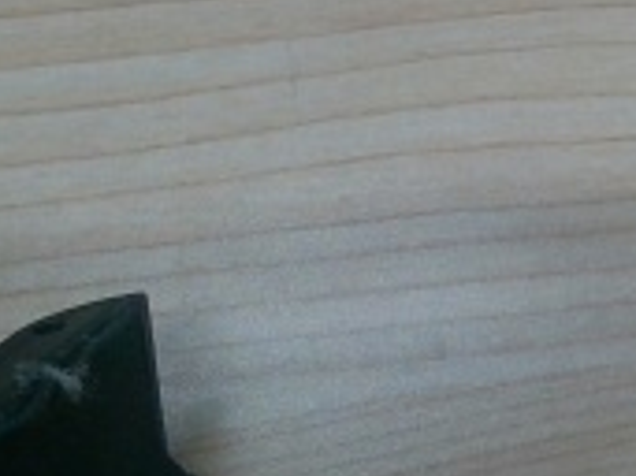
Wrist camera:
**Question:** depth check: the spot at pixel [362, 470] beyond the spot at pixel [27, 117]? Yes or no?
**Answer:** No.

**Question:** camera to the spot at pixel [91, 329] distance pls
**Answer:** 8.1cm, roughly.

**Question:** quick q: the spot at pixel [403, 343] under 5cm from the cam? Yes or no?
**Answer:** No.

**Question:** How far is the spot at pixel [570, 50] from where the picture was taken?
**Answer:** Somewhere near 12.3cm.

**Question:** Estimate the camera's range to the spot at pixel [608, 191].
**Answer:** Depth: 11.0cm.

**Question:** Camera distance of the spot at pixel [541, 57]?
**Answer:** The camera is 12.3cm from the spot at pixel [541, 57].

